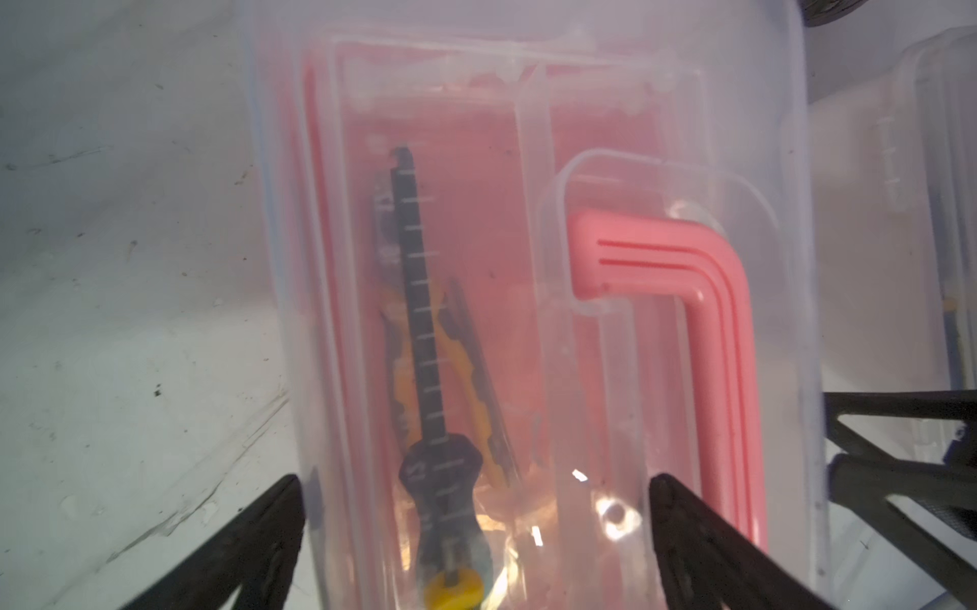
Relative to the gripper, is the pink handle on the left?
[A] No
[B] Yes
A
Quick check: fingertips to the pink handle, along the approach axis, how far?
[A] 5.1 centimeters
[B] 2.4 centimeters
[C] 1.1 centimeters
B
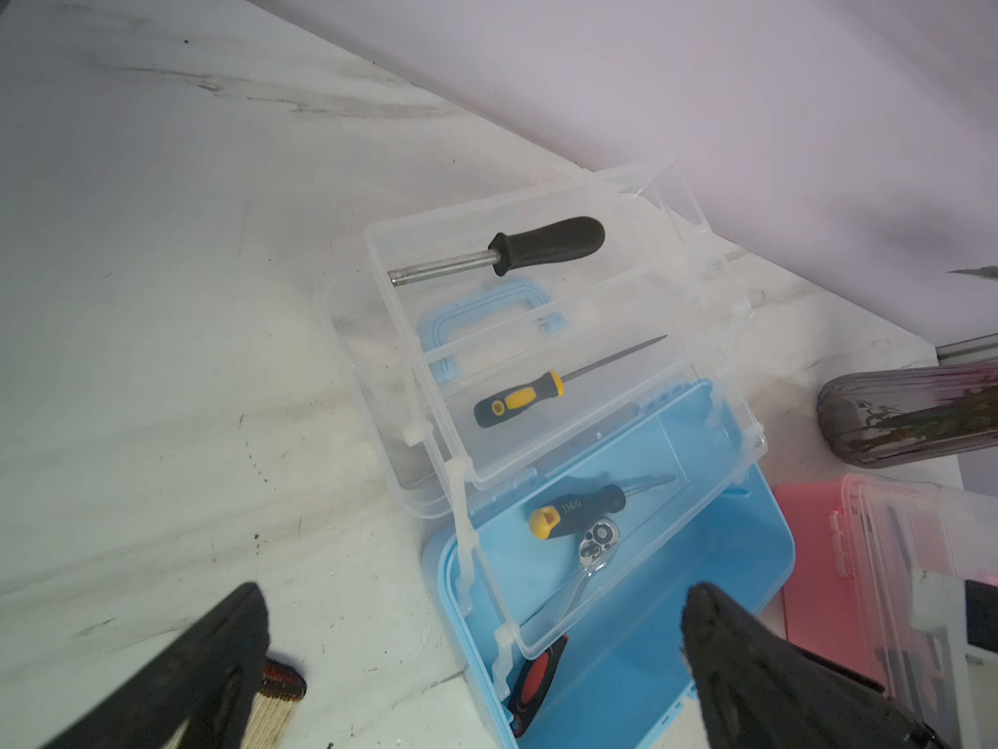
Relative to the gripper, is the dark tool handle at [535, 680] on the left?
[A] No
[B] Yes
A
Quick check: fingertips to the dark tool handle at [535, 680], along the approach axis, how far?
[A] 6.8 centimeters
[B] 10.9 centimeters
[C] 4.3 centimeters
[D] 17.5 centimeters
B
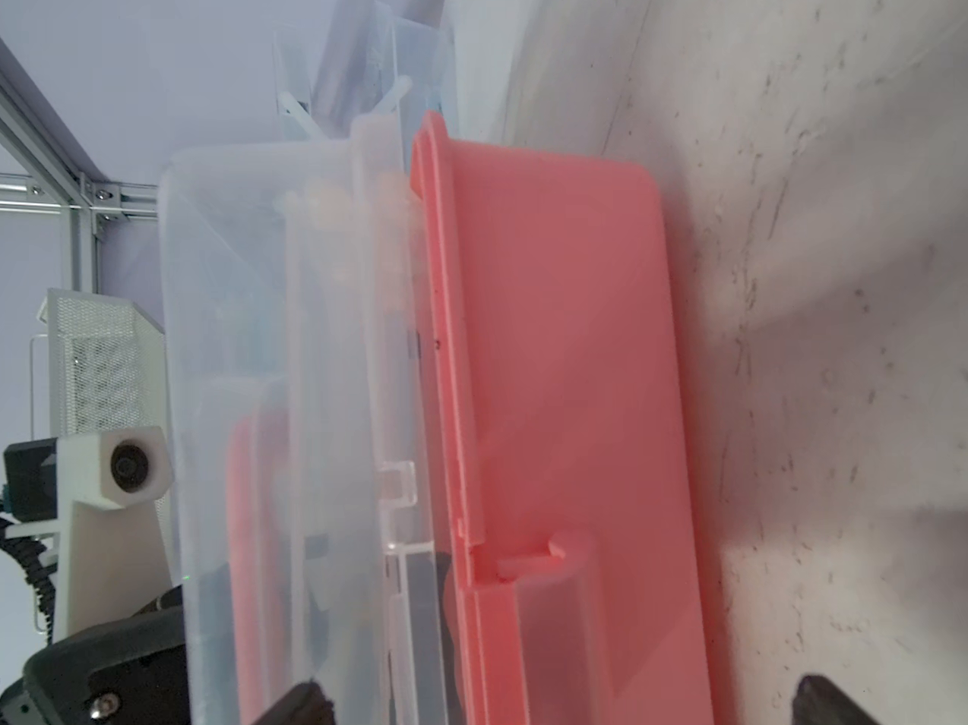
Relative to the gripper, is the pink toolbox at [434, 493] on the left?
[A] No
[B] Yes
B
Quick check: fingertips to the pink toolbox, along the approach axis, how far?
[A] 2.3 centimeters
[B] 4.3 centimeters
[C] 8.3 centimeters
B
